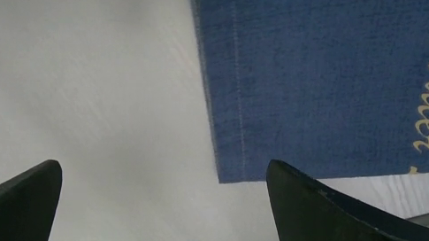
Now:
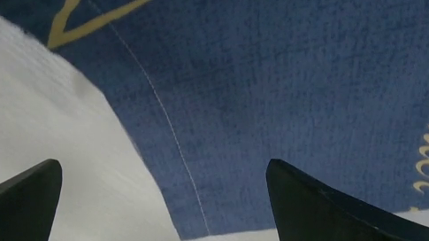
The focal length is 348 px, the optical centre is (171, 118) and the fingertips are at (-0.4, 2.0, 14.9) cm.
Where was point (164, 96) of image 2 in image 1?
[239, 30]
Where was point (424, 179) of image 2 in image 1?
[421, 138]
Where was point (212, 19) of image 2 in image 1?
out of view
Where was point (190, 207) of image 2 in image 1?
[234, 145]
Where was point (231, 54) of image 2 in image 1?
[291, 1]
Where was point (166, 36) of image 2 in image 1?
out of view
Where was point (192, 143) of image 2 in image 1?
[248, 80]
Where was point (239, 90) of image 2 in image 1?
[291, 34]
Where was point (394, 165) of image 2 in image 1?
[399, 122]
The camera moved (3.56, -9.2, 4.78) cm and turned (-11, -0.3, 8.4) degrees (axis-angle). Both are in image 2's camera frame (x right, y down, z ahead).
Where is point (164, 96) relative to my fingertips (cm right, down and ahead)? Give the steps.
Same point in image 1: (239, 30)
Lens distortion: small
Without the rotation = (239, 30) rotated by (11, 0.3, -8.4) degrees = (226, -56)
Disparity in y = -56 - 96 = -152 px
Pixels from centre = -56 - 118 = -174 px
Depth = (focal length * move down - pixels from centre * move ahead) / disparity = (348 * (-9.2) - (-174) * 4.78) / (-152) = (-3201.6 - (-831.72)) / (-152) = -2369.88 / (-152) = 15.6 cm
Right of the camera = (x - centre x) * depth / focal length = (164 - 171) * 15.6 / 348 = -0.3 cm
Down from the camera = (y - centre y) * depth / focal length = (96 - 118) * 15.6 / 348 = -1.0 cm
Offset = (right, down, depth) - fingertips = (-0.3, -1.0, 15.6) - (-0.4, 2.0, 14.9) = (0.1, -3.0, 0.7) cm
Between the fingers? no
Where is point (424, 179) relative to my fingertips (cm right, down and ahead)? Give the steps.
Same point in image 1: (421, 138)
Lens distortion: small
Without the rotation = (421, 138) rotated by (11, 0.3, -8.4) degrees = (424, 33)
Disparity in y = 33 - 179 = -146 px
Pixels from centre = 33 - 118 = -85 px
Depth = (focal length * move down - pixels from centre * move ahead) / disparity = (348 * (-9.2) - (-85) * 4.78) / (-146) = (-3201.6 - (-406.3)) / (-146) = -2795.3 / (-146) = 19.1 cm
Right of the camera ≈ 14.1 cm
Down from the camera ≈ 3.4 cm
Offset = (right, down, depth) - fingertips = (14.1, 3.4, 19.1) - (-0.4, 2.0, 14.9) = (14.5, 1.4, 4.2) cm
Between the fingers? no
